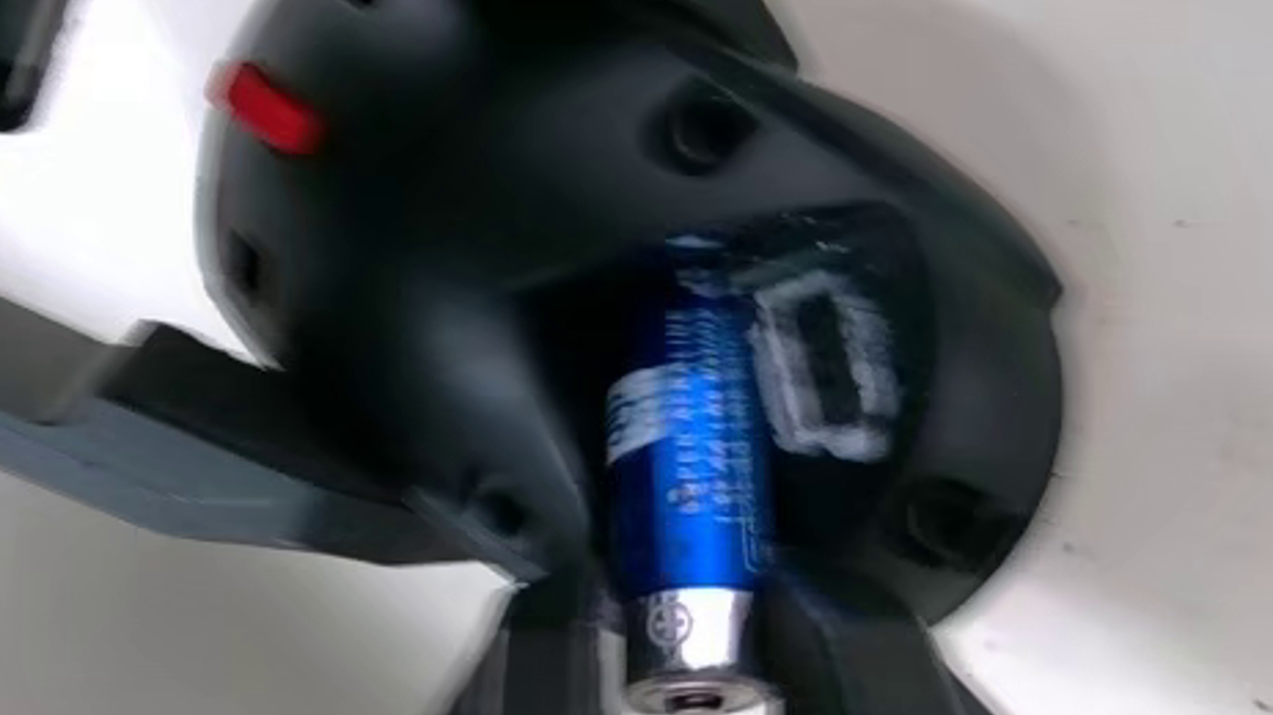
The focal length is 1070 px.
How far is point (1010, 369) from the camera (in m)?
0.097
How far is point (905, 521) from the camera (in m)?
0.101
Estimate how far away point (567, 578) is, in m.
0.094
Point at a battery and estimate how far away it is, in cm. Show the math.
Pixel: (683, 405)
Edge pixels: (609, 479), (762, 479)
Apparent size = 762 - 609 = 153 px
True size ≈ 1.5 cm
Depth = focal length × true size / apparent size = 1070 × 1.5 / 153 = 10.5 cm
